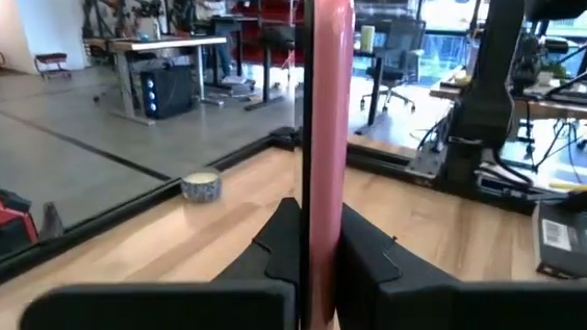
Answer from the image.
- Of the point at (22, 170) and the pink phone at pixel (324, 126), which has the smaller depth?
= pink phone at pixel (324, 126)
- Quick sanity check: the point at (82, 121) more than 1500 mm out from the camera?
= yes
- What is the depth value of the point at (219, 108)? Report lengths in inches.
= 162.8
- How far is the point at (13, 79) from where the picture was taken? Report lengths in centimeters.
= 511.1
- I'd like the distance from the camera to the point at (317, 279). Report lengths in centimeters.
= 8.0
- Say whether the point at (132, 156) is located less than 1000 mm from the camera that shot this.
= no
